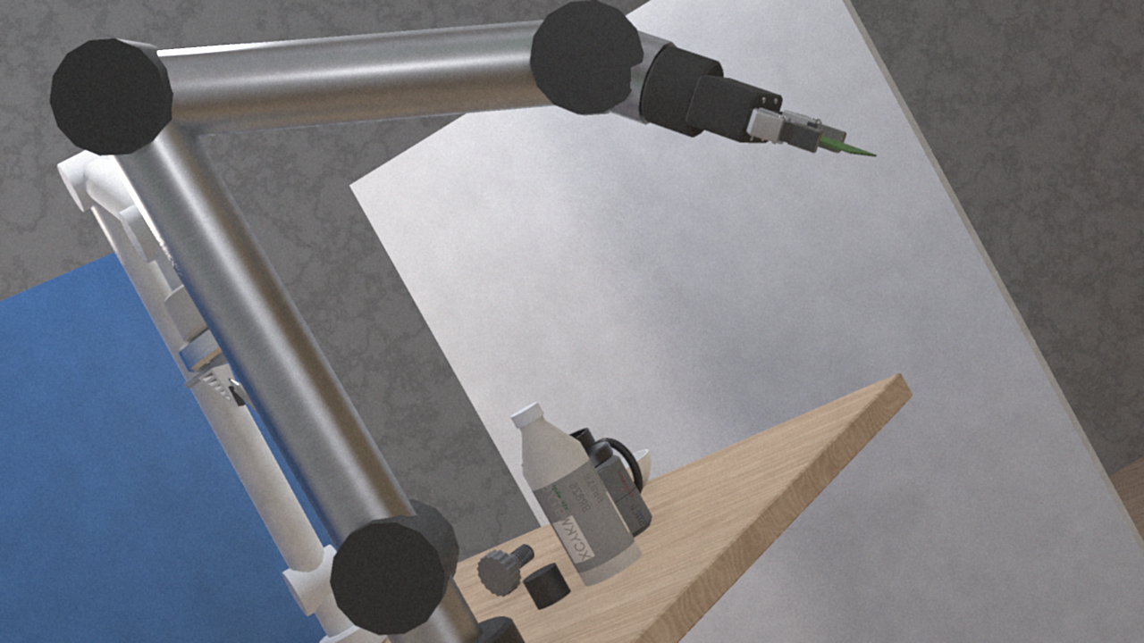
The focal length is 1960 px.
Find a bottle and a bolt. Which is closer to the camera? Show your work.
Bottle: pixel (574, 499), depth ≈ 186.3 cm
Bolt: pixel (503, 569), depth ≈ 205.6 cm
Comparison: 186.3 < 205.6
Closer: bottle
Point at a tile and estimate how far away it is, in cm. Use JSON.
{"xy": [845, 147], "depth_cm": 166.2}
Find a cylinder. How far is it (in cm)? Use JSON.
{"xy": [546, 586], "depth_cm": 189.0}
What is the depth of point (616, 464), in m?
2.00
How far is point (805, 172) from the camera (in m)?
2.42
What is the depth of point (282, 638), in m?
2.46
